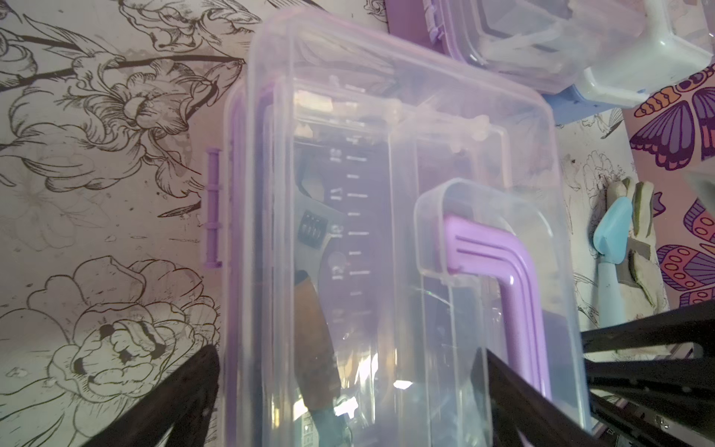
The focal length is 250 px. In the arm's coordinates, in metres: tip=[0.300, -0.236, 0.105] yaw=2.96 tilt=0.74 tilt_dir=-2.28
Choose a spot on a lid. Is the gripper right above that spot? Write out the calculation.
Lid: at (534, 41)
Going straight down, the gripper lands at: (291, 312)
Error right in the image ≈ 0.147 m
Error up in the image ≈ 0.179 m
Image right, in the arm's axes = (cos(yaw), sin(yaw)) = (cos(2.96), sin(2.96)) = (-0.984, 0.181)
Image up, in the arm's axes = (-sin(yaw), cos(yaw)) = (-0.181, -0.984)
Move = error right × image right + error up × image up = 0.147 × (-0.984, 0.181) + 0.179 × (-0.181, -0.984) = (-0.177, -0.150) m
Goal = tip + move = (0.300, -0.236) + (-0.177, -0.150) = (0.123, -0.386) m
Distance to move = √((-0.177)² + (-0.150)²) = 0.232 m
Lined up (within 0.02 m)? 0.232 ≥ 0.02, so no
